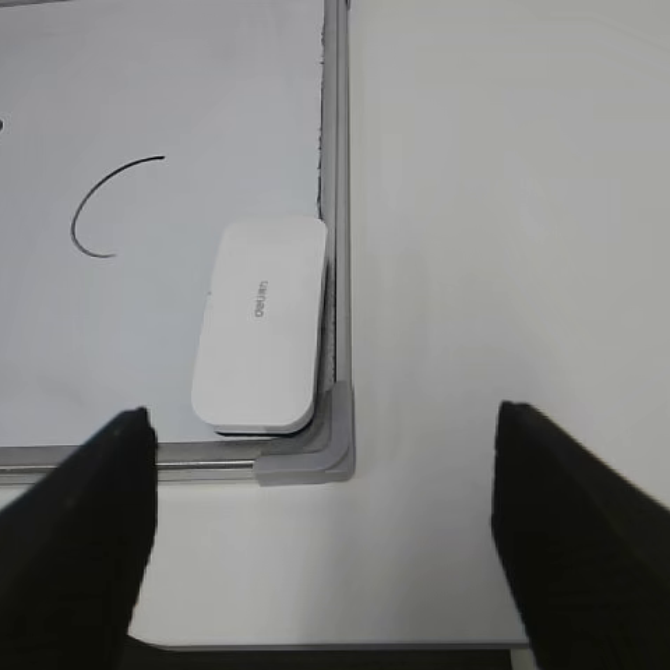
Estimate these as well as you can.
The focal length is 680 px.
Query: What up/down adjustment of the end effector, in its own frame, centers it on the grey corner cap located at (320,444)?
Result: down 12.7 cm
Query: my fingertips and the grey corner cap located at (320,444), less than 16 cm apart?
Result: no
